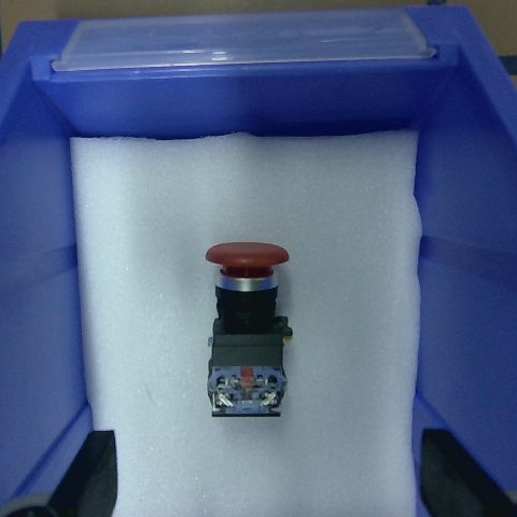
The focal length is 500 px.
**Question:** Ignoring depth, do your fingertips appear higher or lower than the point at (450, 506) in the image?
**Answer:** Higher.

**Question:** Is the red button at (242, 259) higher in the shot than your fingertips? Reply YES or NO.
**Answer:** YES.

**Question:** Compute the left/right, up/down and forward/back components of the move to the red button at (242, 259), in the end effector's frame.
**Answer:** 0.4 in left, then 2.0 in up, then 2.6 in forward.

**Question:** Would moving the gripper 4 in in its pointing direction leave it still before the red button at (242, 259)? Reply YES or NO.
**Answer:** NO.

